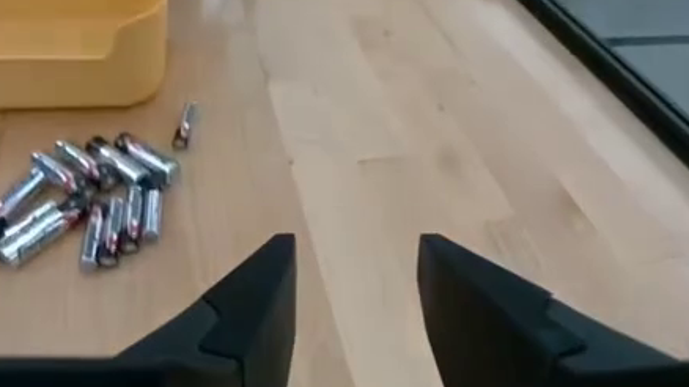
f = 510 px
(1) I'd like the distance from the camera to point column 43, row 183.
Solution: Close to 29.5 cm.
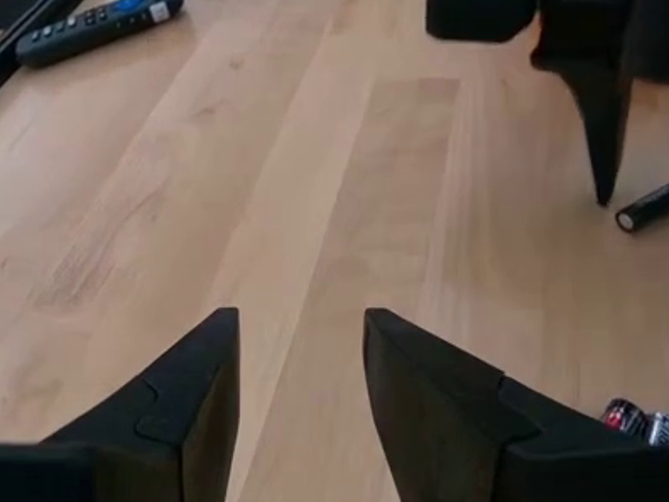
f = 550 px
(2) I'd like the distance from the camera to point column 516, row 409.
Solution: Close to 6.9 cm.
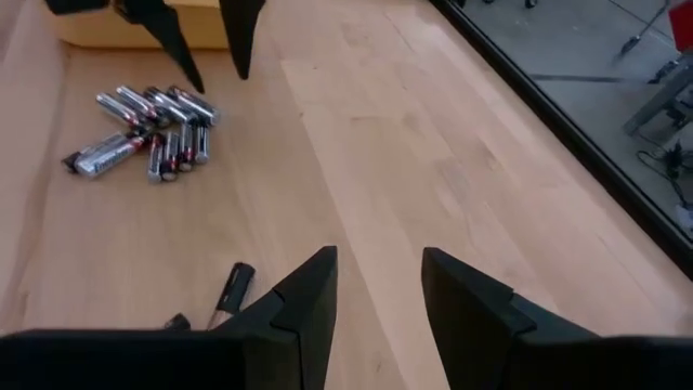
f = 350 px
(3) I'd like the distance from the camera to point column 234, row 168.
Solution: Close to 27.2 cm.
